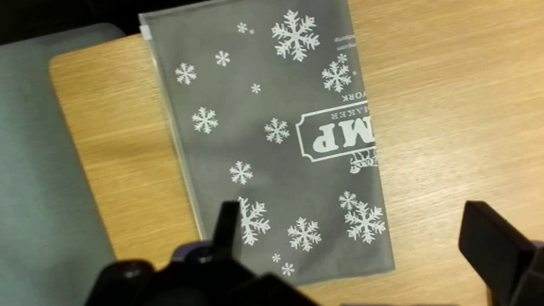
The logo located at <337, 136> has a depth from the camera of 14.6 inches.
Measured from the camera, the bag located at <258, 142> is 14.4 inches away.
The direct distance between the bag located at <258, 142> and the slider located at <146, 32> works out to 5.2 inches.
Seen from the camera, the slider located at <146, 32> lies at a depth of 13.8 inches.
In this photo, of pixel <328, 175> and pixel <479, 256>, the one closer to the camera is pixel <479, 256>.
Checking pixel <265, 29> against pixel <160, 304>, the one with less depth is pixel <160, 304>.
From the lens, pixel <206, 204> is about 14.6 inches away.
